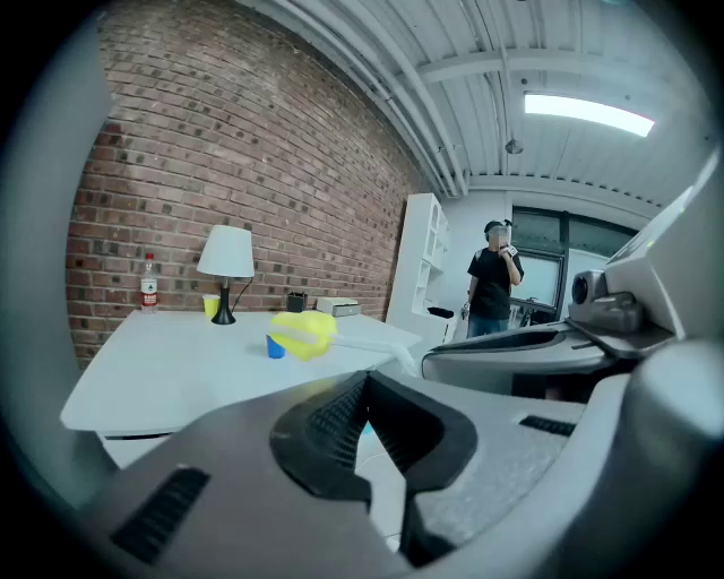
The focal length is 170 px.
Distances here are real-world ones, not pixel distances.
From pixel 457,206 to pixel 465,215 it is 8 inches.
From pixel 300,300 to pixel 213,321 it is 15 inches.
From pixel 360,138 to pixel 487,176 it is 91 inches.
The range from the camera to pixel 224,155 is 20 inches.
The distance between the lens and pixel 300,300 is 31 inches.
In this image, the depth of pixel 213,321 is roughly 20 inches.
